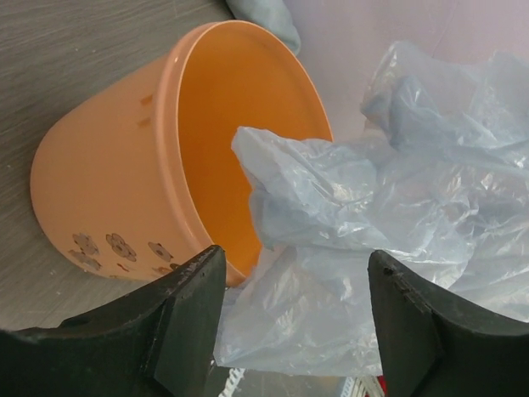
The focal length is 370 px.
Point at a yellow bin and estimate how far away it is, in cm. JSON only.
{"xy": [140, 186], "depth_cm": 25.5}
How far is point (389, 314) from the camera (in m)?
0.110
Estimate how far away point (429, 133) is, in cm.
21.9
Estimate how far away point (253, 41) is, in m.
0.340
